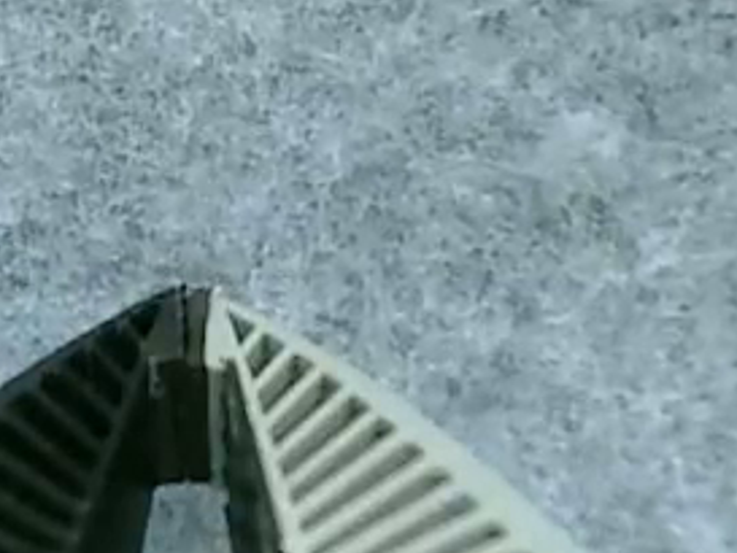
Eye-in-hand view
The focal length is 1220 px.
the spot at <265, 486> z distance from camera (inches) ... 4.3
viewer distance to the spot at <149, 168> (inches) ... 5.0
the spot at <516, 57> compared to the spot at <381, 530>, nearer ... spot at <381, 530>
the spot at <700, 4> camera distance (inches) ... 5.5
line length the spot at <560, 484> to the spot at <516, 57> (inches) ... 1.8
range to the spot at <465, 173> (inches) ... 5.2
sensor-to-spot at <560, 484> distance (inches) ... 5.5
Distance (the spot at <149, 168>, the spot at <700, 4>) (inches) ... 2.5
